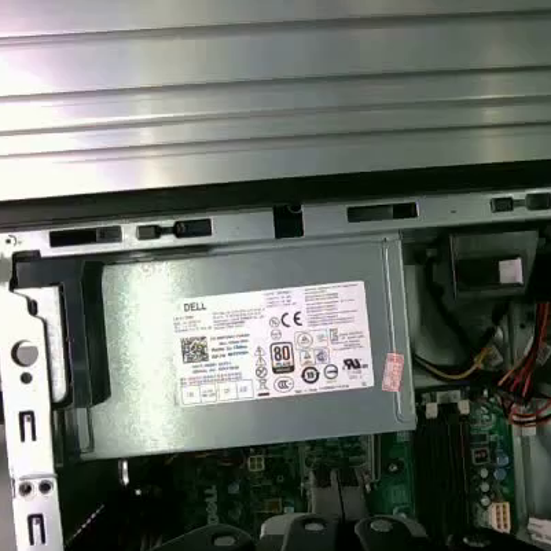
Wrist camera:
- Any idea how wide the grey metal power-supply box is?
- Approximately 77mm
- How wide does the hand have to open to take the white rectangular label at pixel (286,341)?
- Approximately 42mm
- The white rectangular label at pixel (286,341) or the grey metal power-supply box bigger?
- The grey metal power-supply box
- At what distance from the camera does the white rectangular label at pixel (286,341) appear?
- Approximately 216mm
